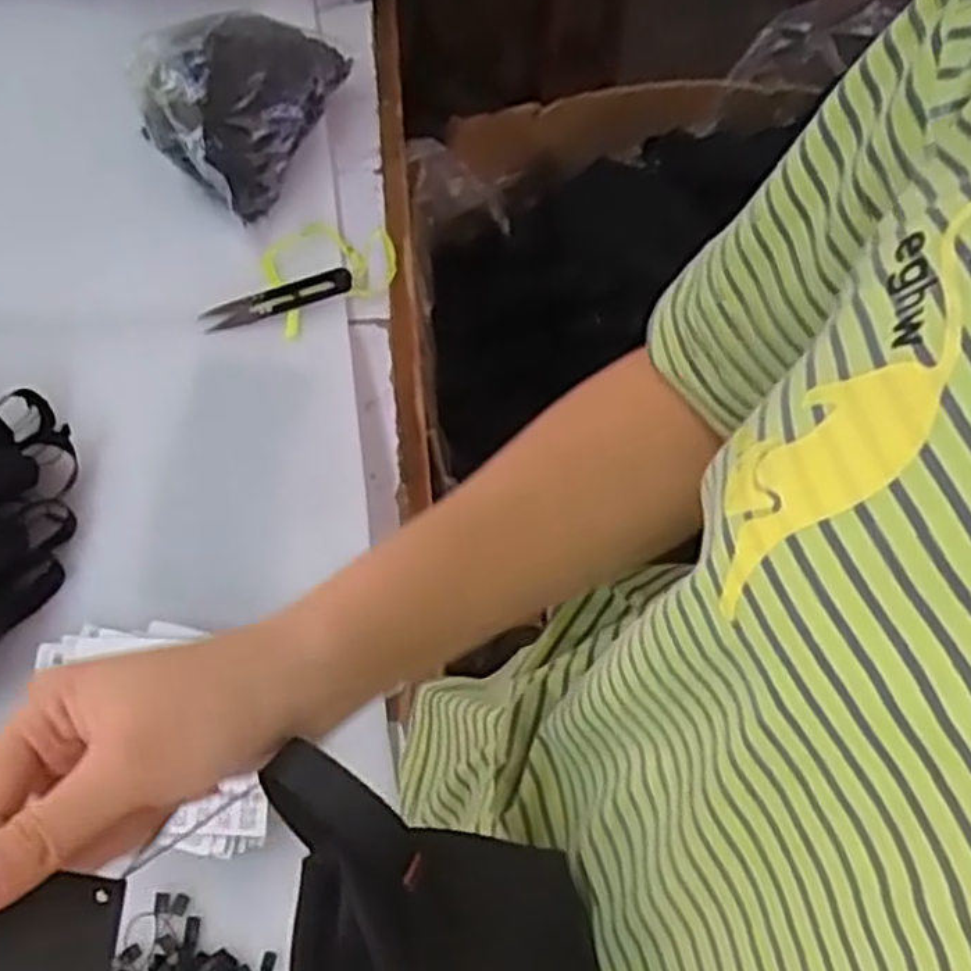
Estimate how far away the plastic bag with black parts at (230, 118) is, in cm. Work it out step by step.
Opposite edges: (301, 28), (206, 194)
True span: about 13.4 cm
Apparent span = sqrt((301 - 206)^2 + (194 - 28)^2) = 191 px
Focal length: about 980 px
Depth = focal length * true span / apparent span = 980 * 13.4 / 191 = 68.8 cm
